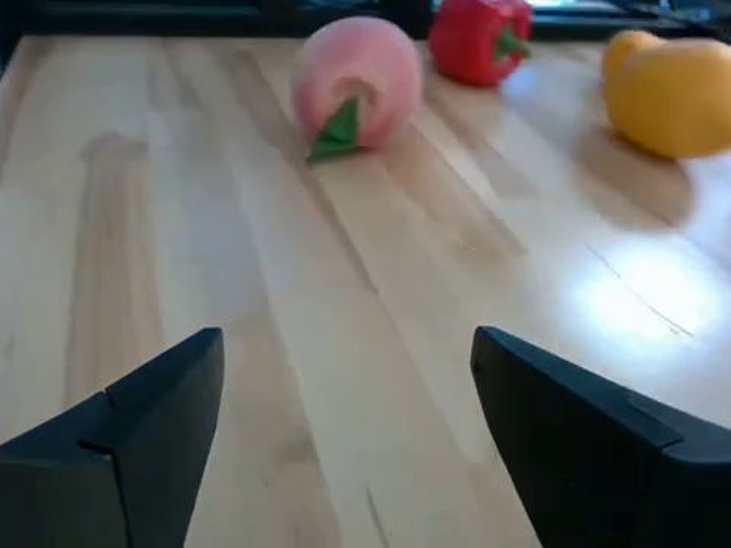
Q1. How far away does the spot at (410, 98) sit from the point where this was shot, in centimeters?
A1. 29.9 cm

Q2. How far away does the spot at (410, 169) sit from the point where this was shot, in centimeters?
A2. 30.6 cm

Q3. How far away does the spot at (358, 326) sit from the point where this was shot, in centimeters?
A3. 20.0 cm

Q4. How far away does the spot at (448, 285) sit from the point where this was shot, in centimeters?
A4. 22.9 cm

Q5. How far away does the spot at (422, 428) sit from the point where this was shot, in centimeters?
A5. 16.9 cm

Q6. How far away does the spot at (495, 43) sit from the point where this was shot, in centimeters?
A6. 40.6 cm

